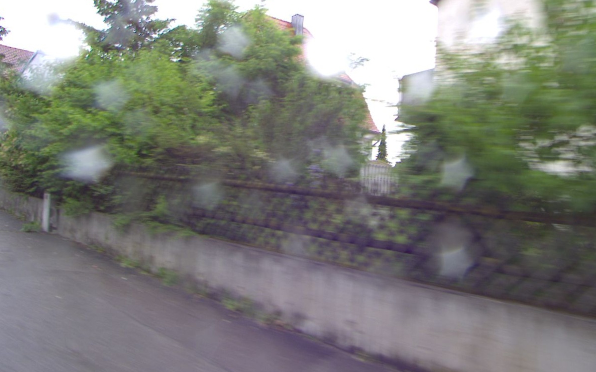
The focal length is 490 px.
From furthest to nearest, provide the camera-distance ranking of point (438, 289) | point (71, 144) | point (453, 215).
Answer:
1. point (71, 144)
2. point (438, 289)
3. point (453, 215)

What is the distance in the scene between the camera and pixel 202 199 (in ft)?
22.3

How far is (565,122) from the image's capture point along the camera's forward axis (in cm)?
324

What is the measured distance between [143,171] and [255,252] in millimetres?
2801

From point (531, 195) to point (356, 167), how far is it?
6.76 metres

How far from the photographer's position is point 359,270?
4761mm

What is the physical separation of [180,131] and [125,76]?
2.10 m

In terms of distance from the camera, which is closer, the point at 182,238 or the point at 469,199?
the point at 469,199

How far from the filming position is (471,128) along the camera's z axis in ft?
12.3

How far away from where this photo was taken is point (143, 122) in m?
8.45

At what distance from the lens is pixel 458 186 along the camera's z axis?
14.5 feet

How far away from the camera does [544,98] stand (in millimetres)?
3798

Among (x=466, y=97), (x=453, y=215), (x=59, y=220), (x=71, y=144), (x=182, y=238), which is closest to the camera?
(x=453, y=215)

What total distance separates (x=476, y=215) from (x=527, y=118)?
0.89m

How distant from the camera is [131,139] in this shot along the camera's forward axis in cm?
831

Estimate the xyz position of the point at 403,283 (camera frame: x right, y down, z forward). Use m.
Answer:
(0.94, 0.83, 4.26)

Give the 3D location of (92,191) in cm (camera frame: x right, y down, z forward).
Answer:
(-341, 9, 828)

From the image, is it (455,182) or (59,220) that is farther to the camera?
(59,220)

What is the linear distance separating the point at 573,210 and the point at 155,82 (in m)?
7.09

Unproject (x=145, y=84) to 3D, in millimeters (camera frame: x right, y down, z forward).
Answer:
(-2834, -1809, 9321)

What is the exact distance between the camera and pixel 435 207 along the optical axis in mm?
4027

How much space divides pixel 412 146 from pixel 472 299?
5.89 ft

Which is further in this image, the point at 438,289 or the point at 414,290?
the point at 438,289
